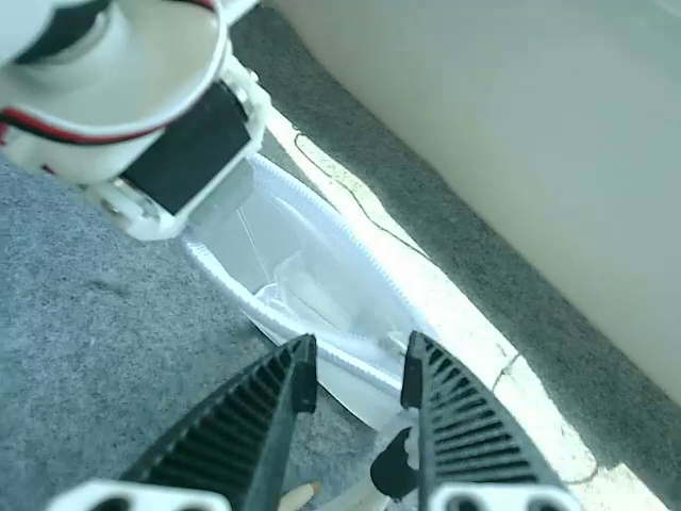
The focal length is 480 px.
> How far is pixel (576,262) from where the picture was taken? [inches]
It's 18.0 inches away.
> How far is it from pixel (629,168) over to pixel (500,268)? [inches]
Looks like 5.5 inches.
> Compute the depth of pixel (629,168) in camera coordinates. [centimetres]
Pixel (629,168) sits about 39.5 centimetres away.
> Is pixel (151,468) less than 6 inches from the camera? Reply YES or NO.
YES.
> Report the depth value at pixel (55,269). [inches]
13.1 inches.
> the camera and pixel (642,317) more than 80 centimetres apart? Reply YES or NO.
NO.
